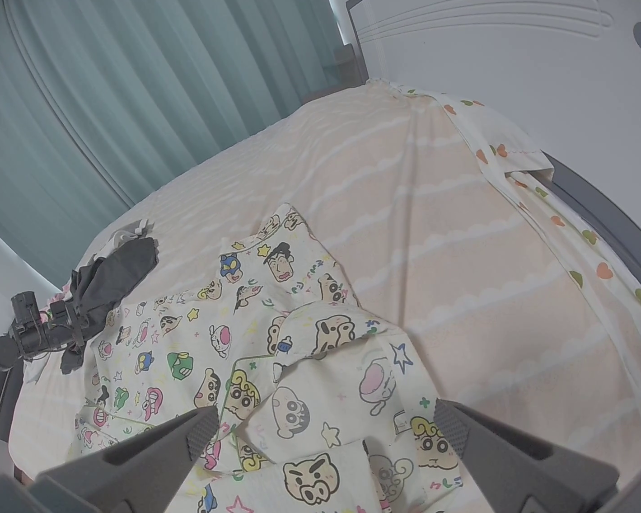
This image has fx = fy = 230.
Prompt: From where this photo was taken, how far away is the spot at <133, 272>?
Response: ~50.2cm

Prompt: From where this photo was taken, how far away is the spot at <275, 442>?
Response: ~17.5cm

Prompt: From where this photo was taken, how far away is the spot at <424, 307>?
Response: ~21.2cm

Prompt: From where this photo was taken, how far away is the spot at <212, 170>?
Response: ~93.3cm

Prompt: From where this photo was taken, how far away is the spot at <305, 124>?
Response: ~58.6cm

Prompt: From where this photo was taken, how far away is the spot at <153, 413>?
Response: ~22.1cm

